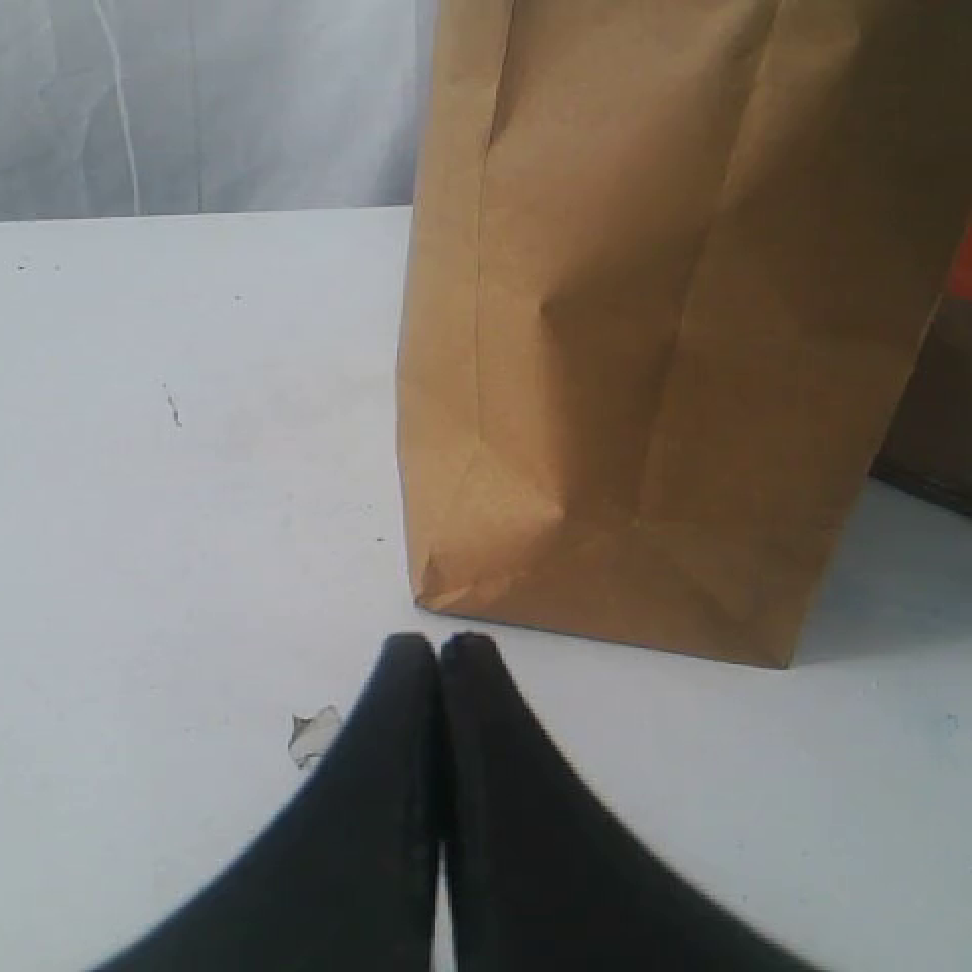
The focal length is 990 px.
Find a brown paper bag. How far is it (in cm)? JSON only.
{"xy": [693, 207], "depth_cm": 27.1}
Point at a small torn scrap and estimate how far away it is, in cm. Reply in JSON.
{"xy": [306, 740], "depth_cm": 32.7}
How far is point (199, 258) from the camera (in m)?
0.653
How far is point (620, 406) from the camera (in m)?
0.310
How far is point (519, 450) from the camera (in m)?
0.330
